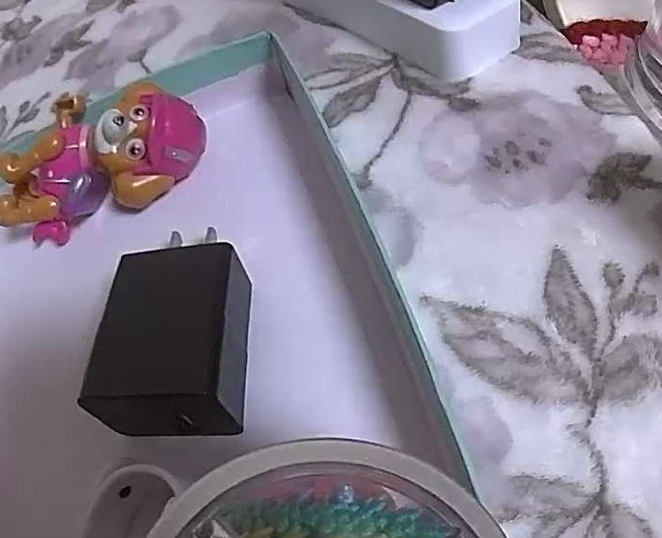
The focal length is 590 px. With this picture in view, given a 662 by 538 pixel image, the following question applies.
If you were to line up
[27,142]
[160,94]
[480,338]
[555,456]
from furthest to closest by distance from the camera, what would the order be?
[27,142], [160,94], [480,338], [555,456]

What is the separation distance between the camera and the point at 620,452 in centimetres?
14.8

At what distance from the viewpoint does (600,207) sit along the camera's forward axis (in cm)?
19.4

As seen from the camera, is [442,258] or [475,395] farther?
[442,258]

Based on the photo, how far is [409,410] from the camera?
162 mm

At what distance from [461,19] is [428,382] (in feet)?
0.51

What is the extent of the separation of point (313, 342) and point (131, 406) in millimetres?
58

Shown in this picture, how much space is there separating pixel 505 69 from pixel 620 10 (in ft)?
0.31

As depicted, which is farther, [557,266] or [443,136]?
[443,136]

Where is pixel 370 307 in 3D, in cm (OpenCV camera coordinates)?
(1.2, 1.2, 18.3)

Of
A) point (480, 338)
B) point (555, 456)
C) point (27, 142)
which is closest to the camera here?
point (555, 456)

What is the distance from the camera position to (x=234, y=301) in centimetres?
17.0

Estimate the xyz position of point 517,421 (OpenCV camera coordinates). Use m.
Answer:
(0.054, 0.041, 0.158)

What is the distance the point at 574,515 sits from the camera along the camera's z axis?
0.462ft

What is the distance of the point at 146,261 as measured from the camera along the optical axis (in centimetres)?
17.3

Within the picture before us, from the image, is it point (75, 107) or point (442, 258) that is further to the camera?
point (75, 107)

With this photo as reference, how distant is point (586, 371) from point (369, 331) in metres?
0.07

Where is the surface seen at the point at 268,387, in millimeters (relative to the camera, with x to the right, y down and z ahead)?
(-19, 35, 173)

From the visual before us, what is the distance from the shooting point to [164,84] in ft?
0.74

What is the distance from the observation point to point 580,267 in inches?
7.16

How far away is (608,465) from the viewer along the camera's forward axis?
147mm

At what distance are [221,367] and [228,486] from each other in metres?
0.06

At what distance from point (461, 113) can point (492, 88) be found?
23mm
